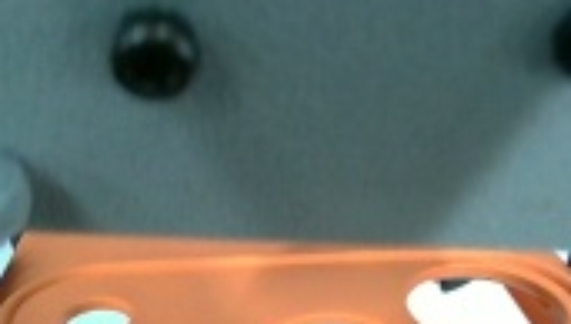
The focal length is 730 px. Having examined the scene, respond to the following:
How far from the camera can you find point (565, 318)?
78 mm

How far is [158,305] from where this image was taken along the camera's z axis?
0.077m

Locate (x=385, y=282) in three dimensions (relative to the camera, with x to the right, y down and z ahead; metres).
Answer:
(0.011, 0.014, 0.082)

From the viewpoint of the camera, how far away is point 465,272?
86 mm

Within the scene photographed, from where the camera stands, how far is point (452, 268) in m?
0.086

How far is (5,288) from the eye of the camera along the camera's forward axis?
0.081 meters

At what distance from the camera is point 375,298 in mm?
78

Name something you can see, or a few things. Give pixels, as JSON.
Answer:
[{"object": "grey three-cornered plate", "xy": [375, 31]}]

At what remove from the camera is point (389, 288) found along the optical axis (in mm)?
80

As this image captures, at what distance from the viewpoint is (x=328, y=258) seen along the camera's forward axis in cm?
8.7
